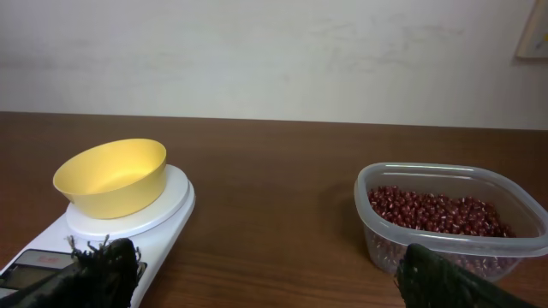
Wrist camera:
1. Which half of the photo should I crop off to remove the pale-yellow bowl at pixel column 109, row 180, left or right?
left
2. Swinging the camera to the right, is the pale-yellow bowl at pixel column 109, row 180 lost from view earlier or later than the middle of the current shot?
earlier
